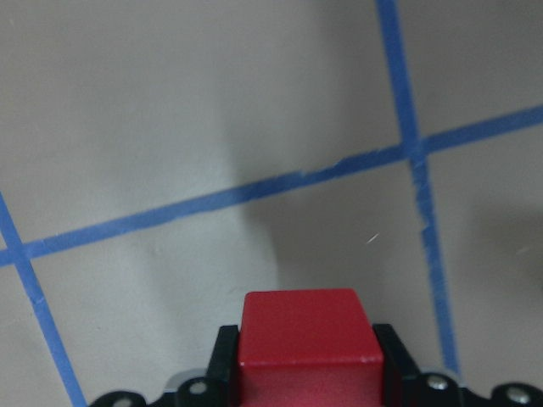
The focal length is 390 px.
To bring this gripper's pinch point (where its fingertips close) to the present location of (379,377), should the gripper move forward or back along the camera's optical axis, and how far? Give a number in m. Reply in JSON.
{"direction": "back", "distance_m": 0.029}

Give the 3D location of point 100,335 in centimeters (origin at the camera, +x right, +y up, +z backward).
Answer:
(-10.8, -8.2, -24.6)

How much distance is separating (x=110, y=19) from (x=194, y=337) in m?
0.19

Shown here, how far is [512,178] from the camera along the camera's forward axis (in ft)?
0.72

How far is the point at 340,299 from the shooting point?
0.16 m

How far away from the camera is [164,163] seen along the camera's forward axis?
0.22m

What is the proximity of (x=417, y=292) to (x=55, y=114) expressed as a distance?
230 millimetres

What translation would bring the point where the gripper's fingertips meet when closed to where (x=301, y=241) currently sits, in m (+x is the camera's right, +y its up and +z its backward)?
(0.004, 0.036, -0.069)

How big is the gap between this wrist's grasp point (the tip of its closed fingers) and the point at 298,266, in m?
0.08

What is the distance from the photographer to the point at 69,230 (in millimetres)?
231

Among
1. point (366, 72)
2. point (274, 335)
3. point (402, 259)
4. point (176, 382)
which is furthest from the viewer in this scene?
point (176, 382)

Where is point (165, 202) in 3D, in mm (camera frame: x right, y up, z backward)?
(-62, 2, -226)

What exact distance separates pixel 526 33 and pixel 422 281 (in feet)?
0.47

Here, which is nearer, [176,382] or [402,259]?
[402,259]

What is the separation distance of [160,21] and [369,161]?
133 millimetres

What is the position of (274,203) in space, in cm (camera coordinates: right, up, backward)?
(0.0, 0.1, -22.5)

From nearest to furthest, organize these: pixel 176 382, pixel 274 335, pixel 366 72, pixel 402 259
pixel 274 335 < pixel 366 72 < pixel 402 259 < pixel 176 382

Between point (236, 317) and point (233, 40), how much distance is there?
15.9 cm

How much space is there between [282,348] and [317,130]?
122 mm

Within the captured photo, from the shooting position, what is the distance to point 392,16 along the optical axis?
0.20 metres

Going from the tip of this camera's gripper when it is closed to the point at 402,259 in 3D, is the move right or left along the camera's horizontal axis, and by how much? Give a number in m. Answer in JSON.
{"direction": "right", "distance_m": 0.063}

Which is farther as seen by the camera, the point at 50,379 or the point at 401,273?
the point at 50,379

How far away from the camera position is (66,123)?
0.22 metres

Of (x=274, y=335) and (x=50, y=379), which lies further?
(x=50, y=379)

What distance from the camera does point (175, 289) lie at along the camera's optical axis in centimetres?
23.8

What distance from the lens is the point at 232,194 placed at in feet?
0.74

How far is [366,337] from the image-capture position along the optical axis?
0.459ft
